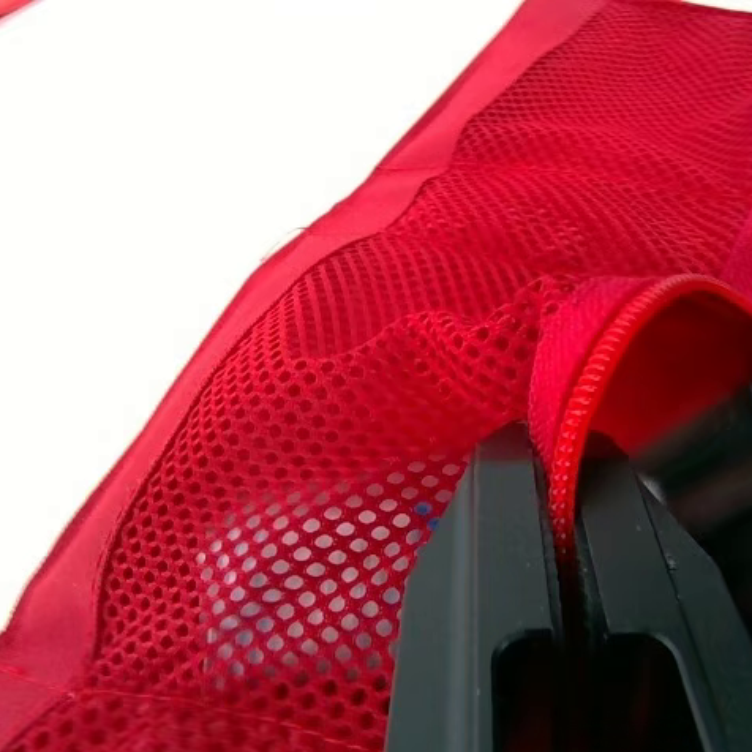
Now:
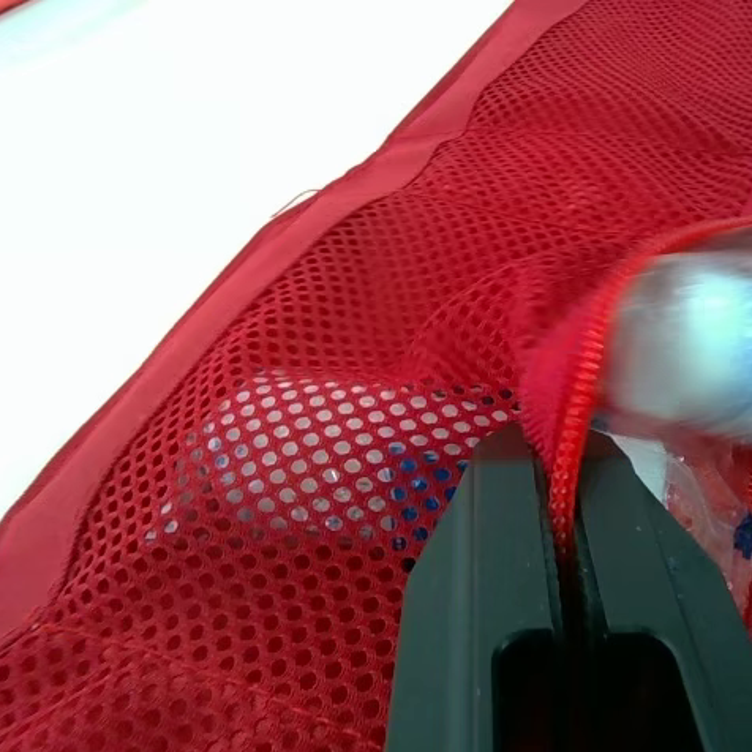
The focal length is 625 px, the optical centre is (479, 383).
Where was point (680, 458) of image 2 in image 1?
hidden
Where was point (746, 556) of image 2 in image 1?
hidden
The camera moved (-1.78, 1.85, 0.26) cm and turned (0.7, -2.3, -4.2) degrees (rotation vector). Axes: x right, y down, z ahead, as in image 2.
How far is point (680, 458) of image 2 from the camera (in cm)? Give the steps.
Same point in image 1: hidden, so can't triangulate
Depth: about 11.3 cm
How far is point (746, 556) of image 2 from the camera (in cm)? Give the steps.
Same point in image 1: hidden, so can't triangulate
Depth: about 11.0 cm
